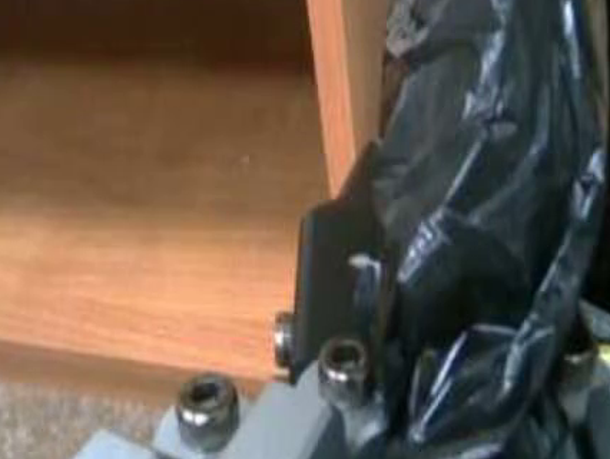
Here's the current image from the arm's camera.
Along the optical axis, point (238, 60) is offset behind point (129, 234) by 7 centimetres.
Looking through the camera, point (19, 395) is about 49 centimetres away.
The z-distance from the camera to point (37, 451) is 47 centimetres.
The distance from the camera to point (268, 151) is 48 centimetres.
